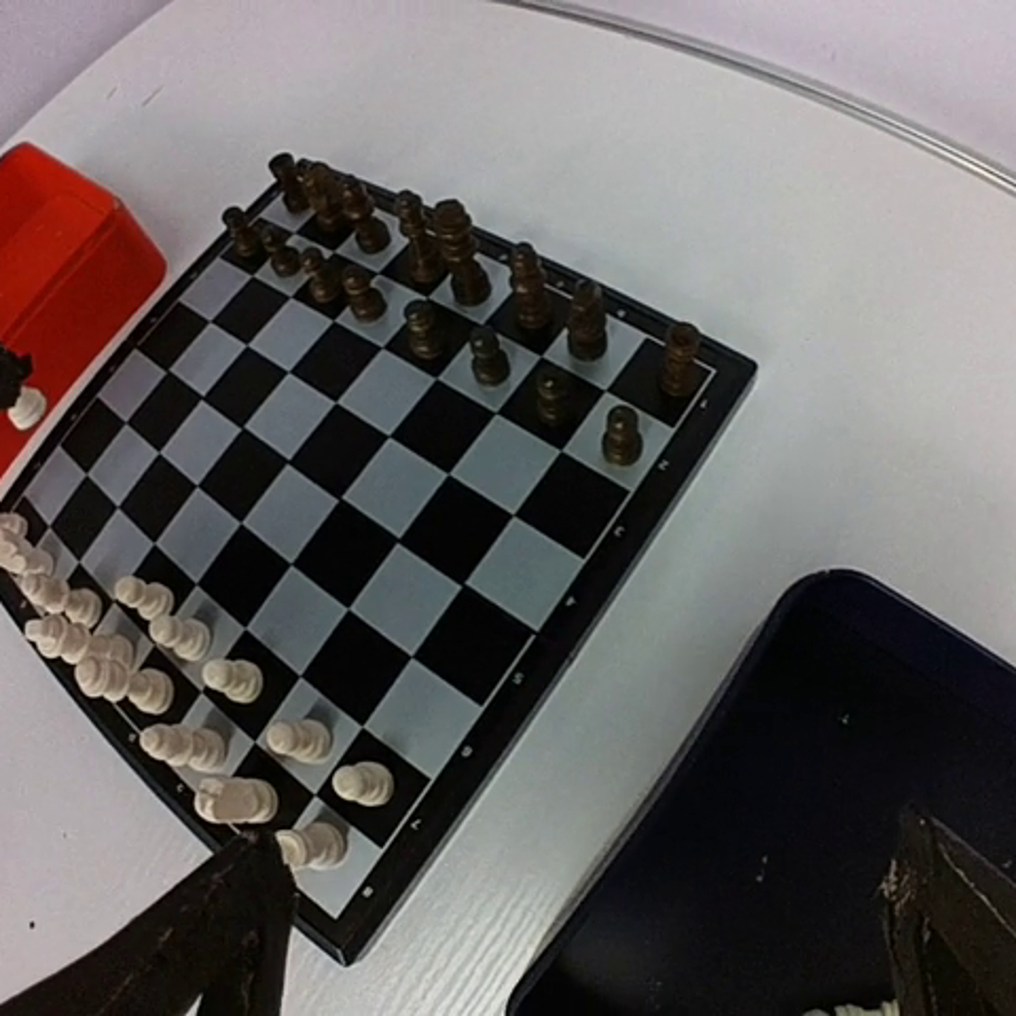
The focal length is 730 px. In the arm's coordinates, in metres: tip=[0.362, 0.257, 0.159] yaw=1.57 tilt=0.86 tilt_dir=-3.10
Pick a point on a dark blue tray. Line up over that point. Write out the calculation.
Dark blue tray: at (733, 904)
Spot straight below the gripper: (608, 830)
Offset right in the image ≈ 0.044 m
Offset up in the image ≈ -0.029 m
Image right, in the arm's axes = (cos(yaw), sin(yaw)) = (cos(1.57), sin(1.57)) = (0.001, 1.000)
Image up, in the arm's axes = (-sin(yaw), cos(yaw)) = (-1.000, 0.001)
Move = offset right · image right + offset up · image up = 0.044 · (0.001, 1.000) + (-0.029) · (-1.000, 0.001) = (0.029, 0.044) m
Goal = tip + move = (0.362, 0.257) + (0.029, 0.044) = (0.391, 0.301) m
Distance to move = √(0.029² + 0.044²) = 0.053 m
Lined up already (within 0.02 m)? 0.053 ≥ 0.02, so no
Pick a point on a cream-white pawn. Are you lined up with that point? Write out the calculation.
Cream-white pawn: at (365, 784)
Spot straight below the gripper: (608, 830)
Offset right in the image ≈ -0.082 m
Offset up in the image ≈ 0.015 m
Image right, in the arm's axes = (cos(yaw), sin(yaw)) = (cos(1.57), sin(1.57)) = (0.001, 1.000)
Image up, in the arm's axes = (-sin(yaw), cos(yaw)) = (-1.000, 0.001)
Move = offset right · image right + offset up · image up = -0.082 · (0.001, 1.000) + 0.015 · (-1.000, 0.001) = (-0.015, -0.082) m
Goal = tip + move = (0.362, 0.257) + (-0.015, -0.082) = (0.347, 0.175) m
Distance to move = √((-0.015)² + (-0.082)²) = 0.083 m
Lined up (within 0.02 m)? 0.083 ≥ 0.02, so no
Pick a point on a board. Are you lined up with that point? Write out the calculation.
Board: at (375, 523)
Spot straight below the gripper: (608, 830)
Offset right in the image ≈ -0.087 m
Offset up in the image ≈ 0.114 m
Image right, in the arm's axes = (cos(yaw), sin(yaw)) = (cos(1.57), sin(1.57)) = (0.001, 1.000)
Image up, in the arm's axes = (-sin(yaw), cos(yaw)) = (-1.000, 0.001)
Move = offset right · image right + offset up · image up = -0.087 · (0.001, 1.000) + 0.114 · (-1.000, 0.001) = (-0.114, -0.087) m
Goal = tip + move = (0.362, 0.257) + (-0.114, -0.087) = (0.248, 0.170) m
Distance to move = √((-0.114)² + (-0.087)²) = 0.143 m
Lined up (within 0.02 m)? 0.143 ≥ 0.02, so no
